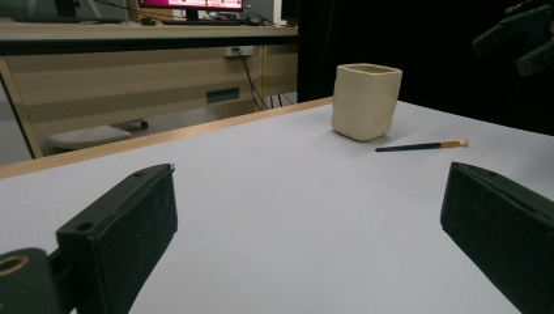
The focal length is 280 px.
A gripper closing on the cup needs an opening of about ten centimetres.
